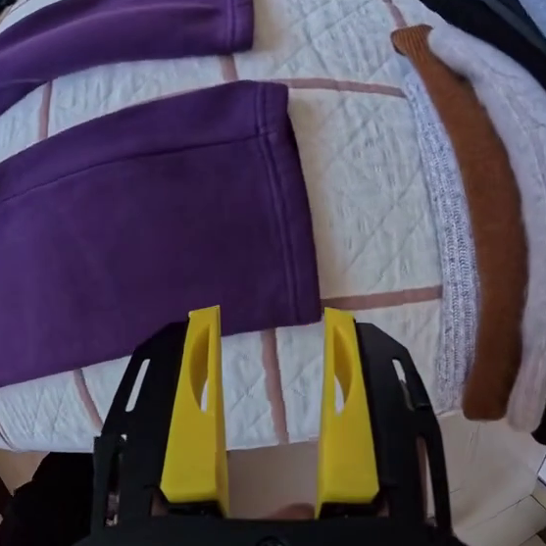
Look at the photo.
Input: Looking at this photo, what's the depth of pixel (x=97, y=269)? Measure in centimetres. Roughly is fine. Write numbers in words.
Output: twenty-four centimetres
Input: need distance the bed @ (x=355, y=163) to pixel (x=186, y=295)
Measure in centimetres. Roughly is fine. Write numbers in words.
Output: twenty centimetres
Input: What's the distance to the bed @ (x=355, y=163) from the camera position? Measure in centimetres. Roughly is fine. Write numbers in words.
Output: twenty-five centimetres
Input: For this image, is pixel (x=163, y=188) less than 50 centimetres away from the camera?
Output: yes
